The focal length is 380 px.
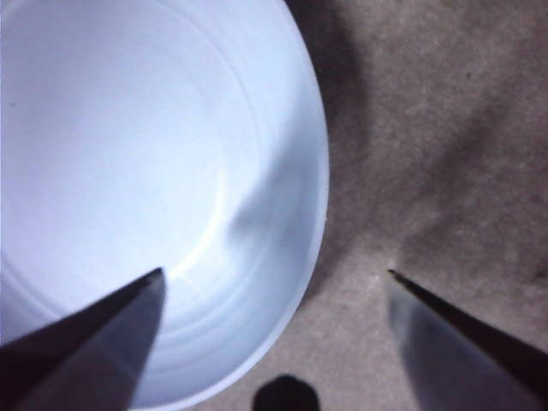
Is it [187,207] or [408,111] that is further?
[187,207]

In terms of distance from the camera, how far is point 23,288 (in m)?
0.18

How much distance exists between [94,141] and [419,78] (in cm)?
12.9

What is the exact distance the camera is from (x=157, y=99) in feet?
0.50

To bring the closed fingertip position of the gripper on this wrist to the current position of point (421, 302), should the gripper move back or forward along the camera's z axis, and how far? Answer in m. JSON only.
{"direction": "back", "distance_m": 0.027}

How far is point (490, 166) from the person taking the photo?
0.435 ft

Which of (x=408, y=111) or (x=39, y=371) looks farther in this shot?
(x=408, y=111)

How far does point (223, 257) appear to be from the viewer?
158 millimetres

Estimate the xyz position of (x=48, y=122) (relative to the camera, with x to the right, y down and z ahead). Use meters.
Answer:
(-0.099, -0.035, 0.165)

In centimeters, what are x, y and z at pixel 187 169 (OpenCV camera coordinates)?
(-3.8, -1.4, 15.5)

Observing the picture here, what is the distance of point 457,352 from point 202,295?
0.10 m

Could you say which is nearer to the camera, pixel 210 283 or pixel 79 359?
pixel 79 359

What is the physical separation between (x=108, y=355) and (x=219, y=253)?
0.07 meters

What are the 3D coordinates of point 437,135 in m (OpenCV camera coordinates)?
(0.055, -0.024, 0.135)

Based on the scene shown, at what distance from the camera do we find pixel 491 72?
0.13 m

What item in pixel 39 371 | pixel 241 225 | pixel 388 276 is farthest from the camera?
pixel 241 225

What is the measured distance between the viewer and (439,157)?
13.6 cm

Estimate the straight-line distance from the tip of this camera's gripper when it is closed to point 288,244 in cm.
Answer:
1.2

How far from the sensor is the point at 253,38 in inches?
4.95

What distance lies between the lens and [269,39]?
12.2cm

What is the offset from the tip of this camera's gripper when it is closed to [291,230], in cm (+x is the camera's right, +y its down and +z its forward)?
(0.4, -1.6, 0.3)

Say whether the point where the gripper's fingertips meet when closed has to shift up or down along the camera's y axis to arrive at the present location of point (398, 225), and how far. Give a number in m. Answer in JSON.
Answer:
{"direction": "up", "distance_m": 0.018}

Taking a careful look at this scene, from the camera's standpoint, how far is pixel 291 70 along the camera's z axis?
12.0 centimetres

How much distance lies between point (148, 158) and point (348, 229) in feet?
0.28

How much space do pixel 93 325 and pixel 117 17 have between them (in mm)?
117

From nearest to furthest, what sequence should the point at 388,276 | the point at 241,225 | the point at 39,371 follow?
the point at 39,371
the point at 388,276
the point at 241,225

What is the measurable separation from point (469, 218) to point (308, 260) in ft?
0.20
